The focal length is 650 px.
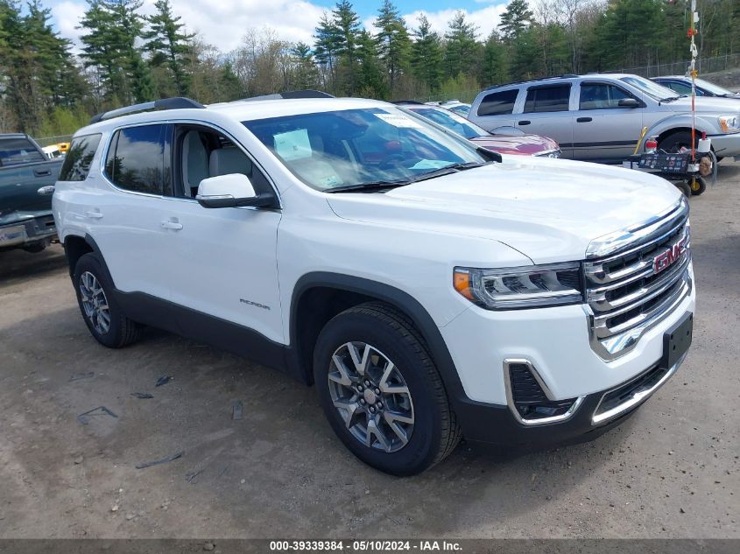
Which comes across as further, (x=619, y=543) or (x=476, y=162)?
(x=476, y=162)

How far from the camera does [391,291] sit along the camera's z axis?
295 centimetres

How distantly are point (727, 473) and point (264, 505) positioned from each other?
2226mm

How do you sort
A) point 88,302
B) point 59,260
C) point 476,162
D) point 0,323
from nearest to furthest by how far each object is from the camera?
point 476,162 → point 88,302 → point 0,323 → point 59,260

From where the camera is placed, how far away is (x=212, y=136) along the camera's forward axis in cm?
442

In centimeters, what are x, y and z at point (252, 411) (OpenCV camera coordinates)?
(-76, 87, 422)

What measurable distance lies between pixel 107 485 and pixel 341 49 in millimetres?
64470

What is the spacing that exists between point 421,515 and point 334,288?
1.15 metres

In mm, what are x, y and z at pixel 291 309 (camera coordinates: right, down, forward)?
(-423, 174, 3494)

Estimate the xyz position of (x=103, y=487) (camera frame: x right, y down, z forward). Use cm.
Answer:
(-143, 114, 350)

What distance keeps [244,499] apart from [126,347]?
9.12 ft

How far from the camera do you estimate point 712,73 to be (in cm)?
5212

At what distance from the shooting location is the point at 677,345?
10.2ft

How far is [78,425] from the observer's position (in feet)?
14.0

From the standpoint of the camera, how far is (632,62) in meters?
59.3

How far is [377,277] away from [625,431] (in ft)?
5.49

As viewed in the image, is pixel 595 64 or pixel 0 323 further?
pixel 595 64

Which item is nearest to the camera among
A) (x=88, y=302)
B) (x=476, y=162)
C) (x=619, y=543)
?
(x=619, y=543)

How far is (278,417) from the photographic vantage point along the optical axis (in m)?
4.12

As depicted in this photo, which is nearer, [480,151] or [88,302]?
[480,151]

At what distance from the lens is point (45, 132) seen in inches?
1976

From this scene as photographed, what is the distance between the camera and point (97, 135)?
5.38 m

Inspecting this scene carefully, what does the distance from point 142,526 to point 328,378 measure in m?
1.14
